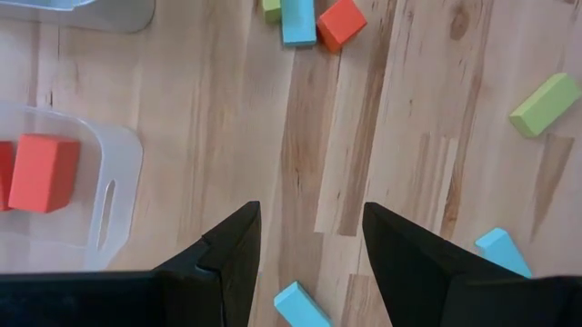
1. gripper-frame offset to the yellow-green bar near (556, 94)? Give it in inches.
Shift 9.7 in to the right, 0.9 in up and 7.6 in forward.
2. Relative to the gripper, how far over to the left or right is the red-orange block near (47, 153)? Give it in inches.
It comes to 8.2 in to the left.
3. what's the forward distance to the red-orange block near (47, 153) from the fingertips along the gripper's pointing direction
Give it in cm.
12.6 cm from the fingertips.
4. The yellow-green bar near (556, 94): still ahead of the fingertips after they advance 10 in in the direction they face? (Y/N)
N
